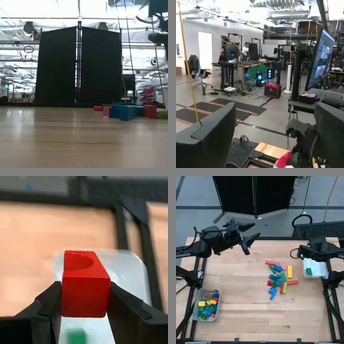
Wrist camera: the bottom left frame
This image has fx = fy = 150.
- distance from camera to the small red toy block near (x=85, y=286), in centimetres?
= 9.1
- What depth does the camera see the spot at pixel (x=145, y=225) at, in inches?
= 13.5
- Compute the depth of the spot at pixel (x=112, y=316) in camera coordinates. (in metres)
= 0.090
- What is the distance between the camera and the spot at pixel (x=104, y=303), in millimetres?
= 95
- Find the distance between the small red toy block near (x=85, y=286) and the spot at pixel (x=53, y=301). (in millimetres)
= 25
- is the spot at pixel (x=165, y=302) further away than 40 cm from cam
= Nope.
